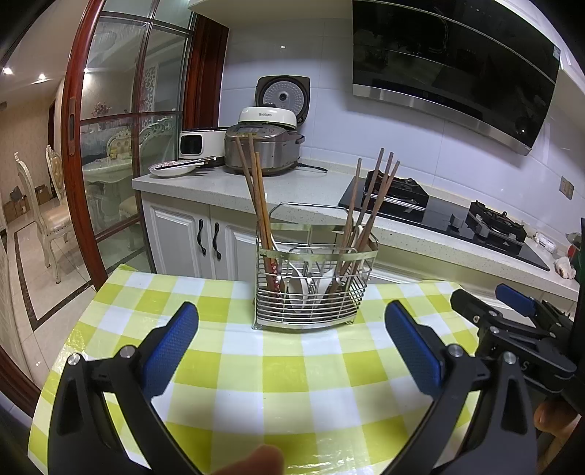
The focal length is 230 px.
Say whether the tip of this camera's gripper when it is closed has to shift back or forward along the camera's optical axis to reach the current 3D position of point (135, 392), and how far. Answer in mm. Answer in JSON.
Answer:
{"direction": "back", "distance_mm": 83}

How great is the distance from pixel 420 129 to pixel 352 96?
0.341 m

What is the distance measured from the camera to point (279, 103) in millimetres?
899

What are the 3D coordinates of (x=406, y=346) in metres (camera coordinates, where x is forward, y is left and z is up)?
(0.087, -0.053, -0.049)

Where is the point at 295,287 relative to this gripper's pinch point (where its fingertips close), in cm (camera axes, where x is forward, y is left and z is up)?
(15.9, -0.5, -2.5)

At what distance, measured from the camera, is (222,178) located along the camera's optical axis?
2.377 feet

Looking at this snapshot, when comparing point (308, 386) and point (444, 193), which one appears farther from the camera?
point (444, 193)

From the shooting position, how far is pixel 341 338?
315 mm

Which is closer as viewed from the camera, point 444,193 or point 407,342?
point 407,342

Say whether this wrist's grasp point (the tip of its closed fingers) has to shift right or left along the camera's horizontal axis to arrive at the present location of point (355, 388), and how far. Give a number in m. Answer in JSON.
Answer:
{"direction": "right", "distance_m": 0.082}

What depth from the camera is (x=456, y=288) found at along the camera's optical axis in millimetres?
442

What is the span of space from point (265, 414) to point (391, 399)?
6.31 inches

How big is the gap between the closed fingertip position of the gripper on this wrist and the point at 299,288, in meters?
0.159

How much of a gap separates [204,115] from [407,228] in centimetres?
117.1

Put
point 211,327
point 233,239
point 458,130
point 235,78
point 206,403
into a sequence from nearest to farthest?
point 206,403 < point 211,327 < point 233,239 < point 458,130 < point 235,78

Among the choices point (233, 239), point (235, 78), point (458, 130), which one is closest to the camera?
point (233, 239)

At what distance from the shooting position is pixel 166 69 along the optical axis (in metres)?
0.747

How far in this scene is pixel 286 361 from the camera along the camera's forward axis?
0.271 meters

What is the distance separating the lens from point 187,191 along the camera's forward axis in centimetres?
61.5

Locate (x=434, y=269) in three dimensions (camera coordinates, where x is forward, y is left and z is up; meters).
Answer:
(0.477, -0.352, -0.071)

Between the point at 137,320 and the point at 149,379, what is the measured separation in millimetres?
306

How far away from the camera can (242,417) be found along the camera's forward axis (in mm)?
193

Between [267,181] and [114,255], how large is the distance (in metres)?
0.818

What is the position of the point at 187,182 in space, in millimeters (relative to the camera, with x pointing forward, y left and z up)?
(662, 340, 191)

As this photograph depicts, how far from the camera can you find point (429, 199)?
2.516ft

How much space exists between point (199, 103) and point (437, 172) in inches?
50.51

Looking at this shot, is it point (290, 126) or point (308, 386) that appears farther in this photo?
point (290, 126)
